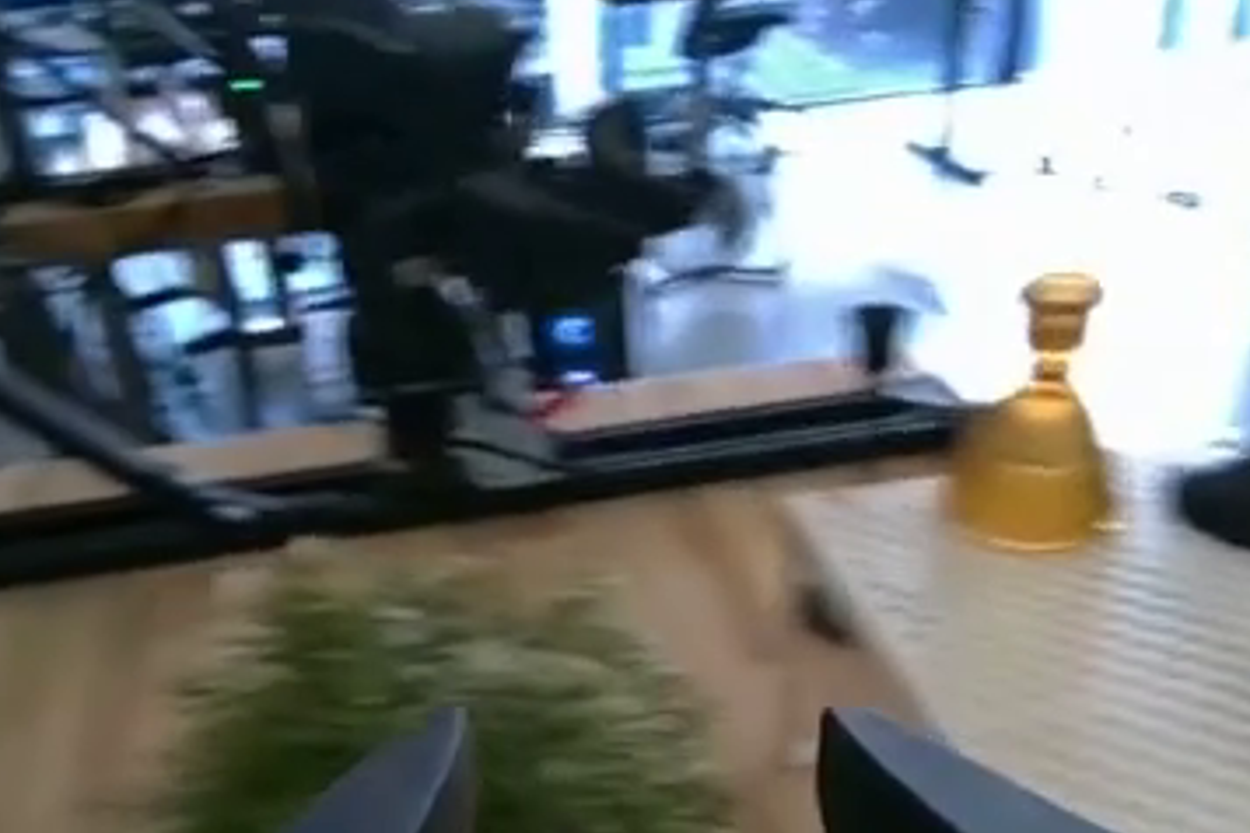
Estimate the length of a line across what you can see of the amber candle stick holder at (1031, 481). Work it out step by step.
Actual size ≈ 9.5 cm
Edge pixels: (1031, 285), (1031, 547)
Apparent size = 547 - 285 = 262 px
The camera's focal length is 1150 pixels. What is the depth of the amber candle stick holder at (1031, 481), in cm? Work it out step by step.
Depth = focal length · actual size / apparent size = 1150 · 9.5 / 262 = 41.7 cm
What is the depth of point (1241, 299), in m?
3.24
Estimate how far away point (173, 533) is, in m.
0.75
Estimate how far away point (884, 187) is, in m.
4.27
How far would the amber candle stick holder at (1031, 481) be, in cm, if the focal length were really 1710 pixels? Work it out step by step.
Depth = focal length · actual size / apparent size = 1710 · 9.5 / 262 = 62.0 cm
